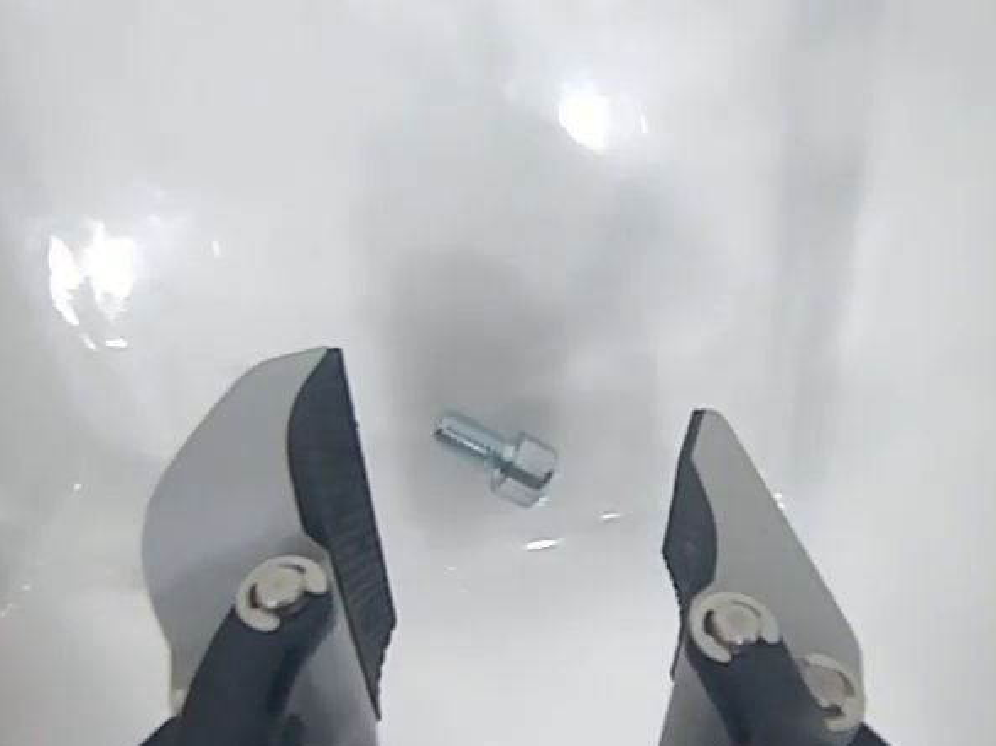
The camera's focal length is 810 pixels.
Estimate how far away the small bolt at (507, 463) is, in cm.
15.3
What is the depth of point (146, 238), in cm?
12.7
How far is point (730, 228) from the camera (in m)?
0.135
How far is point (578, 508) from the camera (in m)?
0.167
